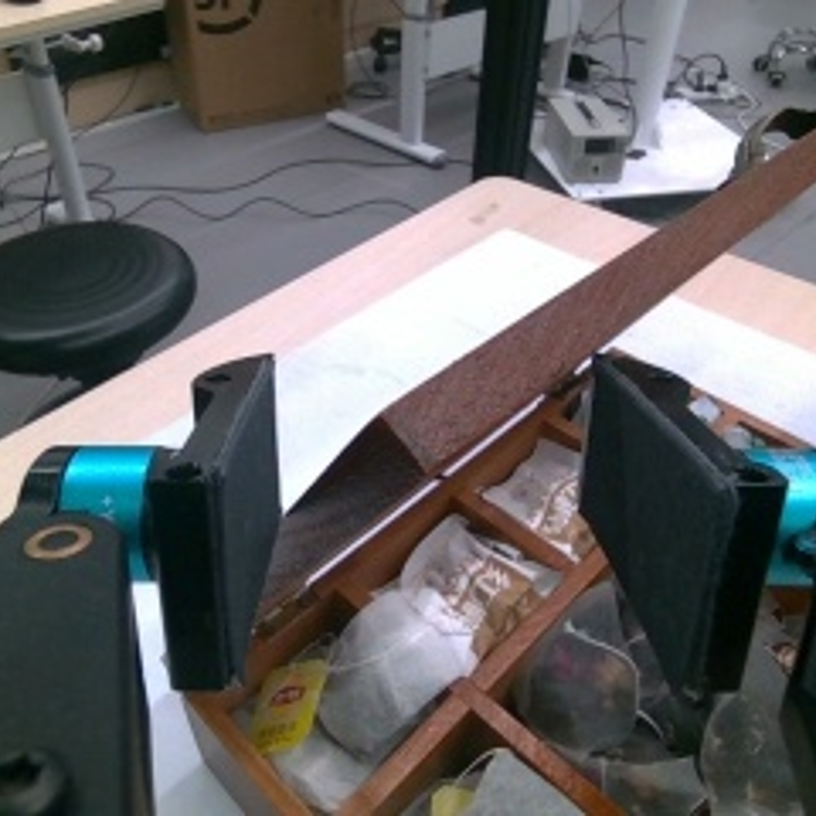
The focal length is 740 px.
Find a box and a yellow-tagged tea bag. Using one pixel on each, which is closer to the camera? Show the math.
Box: pixel (253, 45), depth ≈ 231.9 cm
Yellow-tagged tea bag: pixel (283, 715), depth ≈ 23.4 cm
Depths: 23.4 < 231.9
Answer: yellow-tagged tea bag
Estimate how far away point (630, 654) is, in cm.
24.7
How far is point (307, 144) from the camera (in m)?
2.39
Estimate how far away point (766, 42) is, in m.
2.85
